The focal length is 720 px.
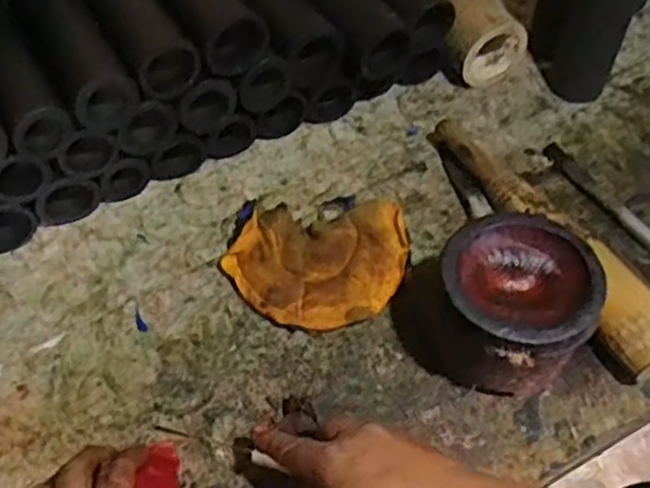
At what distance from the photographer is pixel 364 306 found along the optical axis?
0.580 meters

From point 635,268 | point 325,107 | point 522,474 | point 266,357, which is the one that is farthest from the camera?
point 325,107

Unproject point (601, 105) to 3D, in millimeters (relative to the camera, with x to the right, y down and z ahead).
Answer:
(276, -138, 752)

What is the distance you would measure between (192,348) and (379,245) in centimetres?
17.5

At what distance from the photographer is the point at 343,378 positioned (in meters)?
0.553

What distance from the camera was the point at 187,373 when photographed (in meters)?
0.554

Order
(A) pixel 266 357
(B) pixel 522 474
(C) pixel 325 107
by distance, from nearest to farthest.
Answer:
(B) pixel 522 474
(A) pixel 266 357
(C) pixel 325 107

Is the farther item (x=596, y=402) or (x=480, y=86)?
(x=480, y=86)

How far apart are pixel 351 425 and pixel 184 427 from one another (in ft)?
0.505

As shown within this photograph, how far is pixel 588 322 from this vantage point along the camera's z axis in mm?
480

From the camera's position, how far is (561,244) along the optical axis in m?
0.527

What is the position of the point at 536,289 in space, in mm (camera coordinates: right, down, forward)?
(149, 32, 521)

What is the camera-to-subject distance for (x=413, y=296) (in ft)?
1.923

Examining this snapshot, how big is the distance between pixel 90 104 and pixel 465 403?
1.214ft

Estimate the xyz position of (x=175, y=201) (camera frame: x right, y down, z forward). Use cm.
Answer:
(-13.9, -3.9, 66.6)

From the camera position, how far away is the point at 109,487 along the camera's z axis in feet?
1.403

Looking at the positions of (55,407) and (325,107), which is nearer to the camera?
(55,407)

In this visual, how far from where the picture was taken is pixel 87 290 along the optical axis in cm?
60.1

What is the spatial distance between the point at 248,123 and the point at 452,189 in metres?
0.197

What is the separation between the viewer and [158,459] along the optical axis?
0.487 meters

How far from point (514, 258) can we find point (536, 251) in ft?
0.054

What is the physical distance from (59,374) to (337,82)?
0.367 metres

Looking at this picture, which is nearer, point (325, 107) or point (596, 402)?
point (596, 402)
